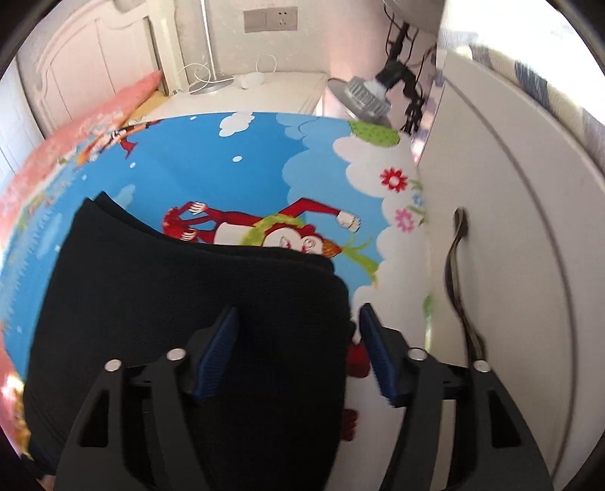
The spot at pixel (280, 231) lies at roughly 21.0 cm from the camera.
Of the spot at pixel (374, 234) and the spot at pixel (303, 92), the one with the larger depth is the spot at pixel (303, 92).
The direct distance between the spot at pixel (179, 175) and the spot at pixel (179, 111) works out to 36.8 cm.
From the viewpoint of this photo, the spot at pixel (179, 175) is 26.1 cm away.
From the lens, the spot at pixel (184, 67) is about 55.9 cm away.
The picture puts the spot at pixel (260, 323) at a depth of 12.3 cm.
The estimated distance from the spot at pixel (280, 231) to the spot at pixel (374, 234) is 8.7 cm.
